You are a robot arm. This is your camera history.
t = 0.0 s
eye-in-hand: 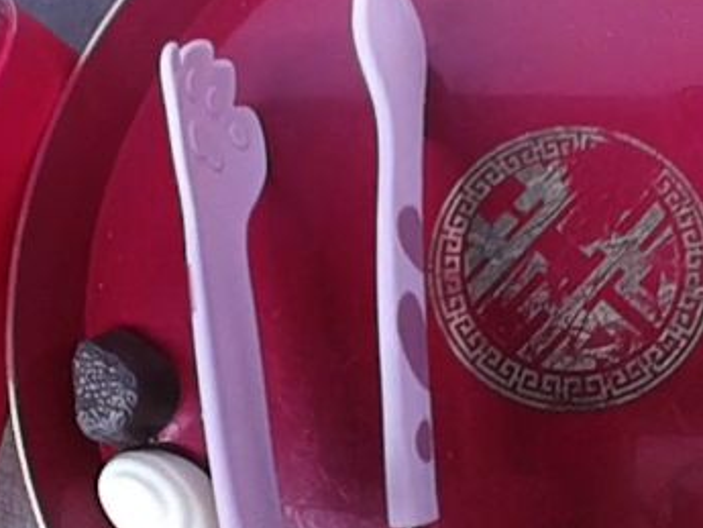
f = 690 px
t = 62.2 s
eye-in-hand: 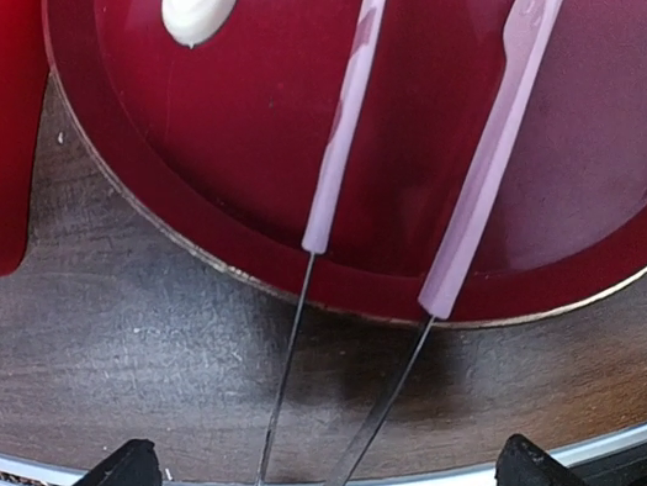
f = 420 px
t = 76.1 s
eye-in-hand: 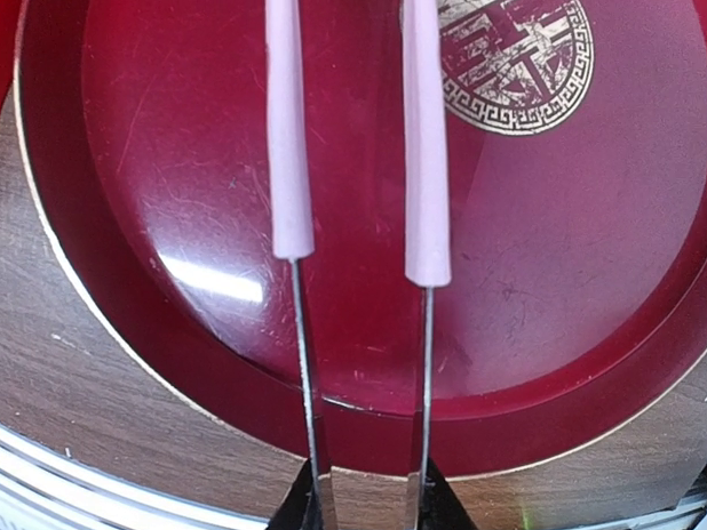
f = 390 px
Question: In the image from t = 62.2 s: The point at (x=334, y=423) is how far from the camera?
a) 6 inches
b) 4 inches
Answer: a

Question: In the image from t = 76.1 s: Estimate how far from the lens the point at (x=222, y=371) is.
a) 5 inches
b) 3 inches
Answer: a

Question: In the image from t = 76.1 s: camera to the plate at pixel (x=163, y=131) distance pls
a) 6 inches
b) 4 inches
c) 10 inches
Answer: b

